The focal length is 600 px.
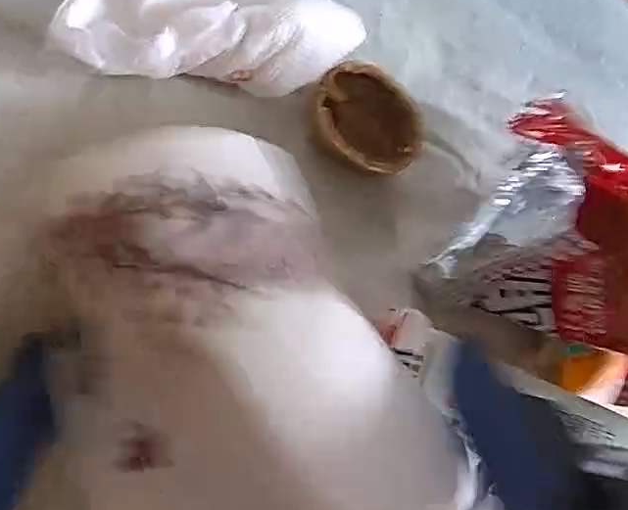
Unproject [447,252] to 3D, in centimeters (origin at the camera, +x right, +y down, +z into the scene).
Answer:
(3.9, 0.0, 17.2)

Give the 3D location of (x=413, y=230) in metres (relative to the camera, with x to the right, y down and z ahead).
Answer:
(0.029, -0.007, 0.174)

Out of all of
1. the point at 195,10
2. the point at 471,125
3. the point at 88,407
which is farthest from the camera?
the point at 471,125

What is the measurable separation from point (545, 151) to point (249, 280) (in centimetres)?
9.5

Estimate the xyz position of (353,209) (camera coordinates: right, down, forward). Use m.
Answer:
(0.011, -0.012, 0.166)

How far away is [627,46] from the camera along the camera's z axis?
323 mm

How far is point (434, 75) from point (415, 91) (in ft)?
0.05

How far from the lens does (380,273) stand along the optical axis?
0.531 feet

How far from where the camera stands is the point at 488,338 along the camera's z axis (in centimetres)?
17.2

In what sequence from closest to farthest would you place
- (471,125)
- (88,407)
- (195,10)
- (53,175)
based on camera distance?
(88,407) < (53,175) < (195,10) < (471,125)

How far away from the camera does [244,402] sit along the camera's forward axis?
0.291ft

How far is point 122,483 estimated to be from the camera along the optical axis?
91 mm

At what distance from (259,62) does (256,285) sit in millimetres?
80

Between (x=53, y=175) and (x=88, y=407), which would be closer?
(x=88, y=407)

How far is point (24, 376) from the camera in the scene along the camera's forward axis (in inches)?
3.75

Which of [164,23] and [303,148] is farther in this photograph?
[303,148]

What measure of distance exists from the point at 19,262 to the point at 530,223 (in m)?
0.12

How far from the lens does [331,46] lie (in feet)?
0.54

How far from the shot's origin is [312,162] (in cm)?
16.4

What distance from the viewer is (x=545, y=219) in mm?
144

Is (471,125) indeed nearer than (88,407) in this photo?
No

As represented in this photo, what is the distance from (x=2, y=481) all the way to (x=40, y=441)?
16 mm

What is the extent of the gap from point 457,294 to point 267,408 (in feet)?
0.31
